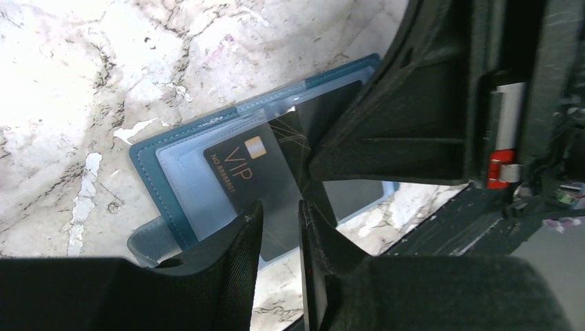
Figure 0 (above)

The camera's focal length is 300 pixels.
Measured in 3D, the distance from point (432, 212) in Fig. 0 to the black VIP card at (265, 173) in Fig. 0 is 7 inches.
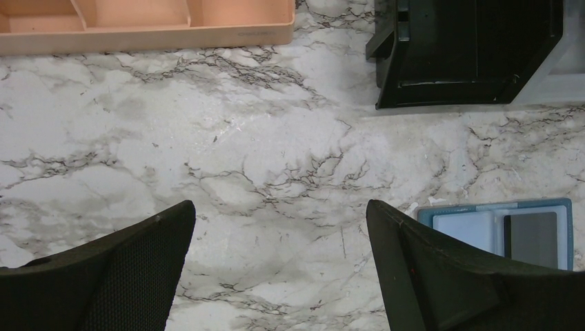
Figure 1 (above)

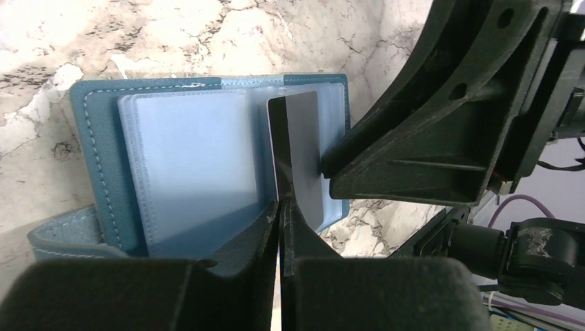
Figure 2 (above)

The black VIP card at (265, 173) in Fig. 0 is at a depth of 7 inches.
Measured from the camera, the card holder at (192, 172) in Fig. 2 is 5 inches away.
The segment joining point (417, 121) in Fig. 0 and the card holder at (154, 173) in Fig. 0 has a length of 5 inches.
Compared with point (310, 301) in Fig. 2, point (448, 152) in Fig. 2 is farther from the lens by 5 inches.
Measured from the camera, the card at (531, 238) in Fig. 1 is 11 inches away.
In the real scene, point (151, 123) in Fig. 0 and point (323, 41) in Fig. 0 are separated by 4 inches, point to point.
